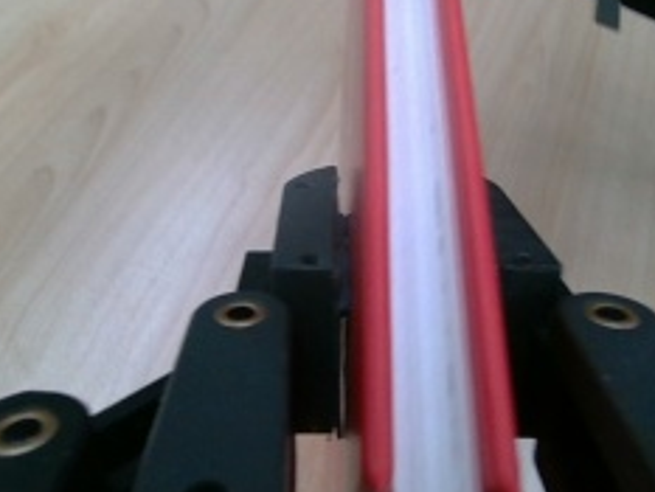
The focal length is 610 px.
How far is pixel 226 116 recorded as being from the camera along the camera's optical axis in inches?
14.38

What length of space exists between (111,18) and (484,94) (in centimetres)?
25.6

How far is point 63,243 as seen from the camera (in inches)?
11.95

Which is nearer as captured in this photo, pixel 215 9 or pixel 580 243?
pixel 580 243

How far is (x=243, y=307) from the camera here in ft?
0.257

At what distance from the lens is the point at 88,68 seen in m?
0.360

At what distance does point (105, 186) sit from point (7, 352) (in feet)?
0.319

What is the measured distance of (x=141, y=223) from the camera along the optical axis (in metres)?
0.319

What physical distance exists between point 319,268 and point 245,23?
0.364 meters

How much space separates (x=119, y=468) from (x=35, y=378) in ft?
0.755

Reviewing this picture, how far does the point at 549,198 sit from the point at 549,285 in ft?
1.071

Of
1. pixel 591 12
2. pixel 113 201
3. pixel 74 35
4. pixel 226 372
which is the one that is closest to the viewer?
pixel 226 372

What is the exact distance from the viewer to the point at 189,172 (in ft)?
1.114

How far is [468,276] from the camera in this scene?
0.071 metres

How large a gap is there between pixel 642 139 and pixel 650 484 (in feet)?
1.446

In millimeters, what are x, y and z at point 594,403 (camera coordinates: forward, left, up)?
(64, -28, -16)

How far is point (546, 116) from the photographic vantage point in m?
0.424

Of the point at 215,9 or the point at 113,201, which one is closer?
the point at 113,201

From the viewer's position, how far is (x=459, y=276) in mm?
71

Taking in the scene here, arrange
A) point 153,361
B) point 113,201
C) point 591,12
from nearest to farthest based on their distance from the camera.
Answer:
point 153,361 < point 113,201 < point 591,12

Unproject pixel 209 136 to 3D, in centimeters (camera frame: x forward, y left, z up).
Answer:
(35.5, 6.9, 6.4)

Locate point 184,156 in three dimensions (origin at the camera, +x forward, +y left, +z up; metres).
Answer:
(0.344, 0.081, 0.051)

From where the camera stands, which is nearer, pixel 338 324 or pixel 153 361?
pixel 338 324
